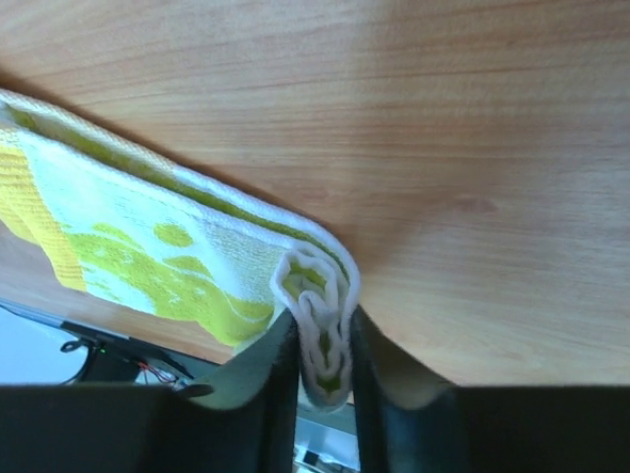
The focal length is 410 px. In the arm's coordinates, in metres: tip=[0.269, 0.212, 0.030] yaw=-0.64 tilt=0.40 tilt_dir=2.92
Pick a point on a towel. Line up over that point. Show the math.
Towel: pixel (135, 230)
Spot straight below the gripper: (340, 275)
Offset right in the image ~ -0.081 m
Offset up in the image ~ 0.006 m
Image right, in the arm's axes = (cos(yaw), sin(yaw)) = (cos(-0.64), sin(-0.64)) = (0.802, -0.597)
Image up, in the arm's axes = (-sin(yaw), cos(yaw)) = (0.597, 0.802)
Move = offset right * image right + offset up * image up = -0.081 * (0.802, -0.597) + 0.006 * (0.597, 0.802) = (-0.061, 0.053) m
Goal = tip + move = (0.269, 0.212) + (-0.061, 0.053) = (0.208, 0.265) m
Distance to move = sqrt((-0.061)**2 + 0.053**2) = 0.081 m
Lined up before moving (within 0.02 m)? 0.081 >= 0.02, so no
